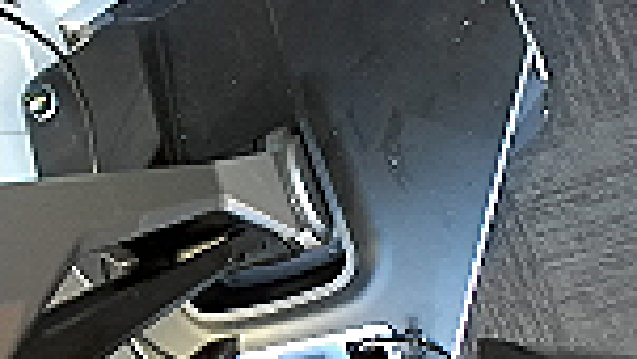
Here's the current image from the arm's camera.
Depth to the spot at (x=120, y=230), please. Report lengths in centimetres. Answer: 16.3
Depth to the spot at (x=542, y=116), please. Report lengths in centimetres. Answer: 41.3
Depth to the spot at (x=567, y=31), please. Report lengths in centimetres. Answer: 59.8
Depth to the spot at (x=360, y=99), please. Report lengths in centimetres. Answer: 40.1
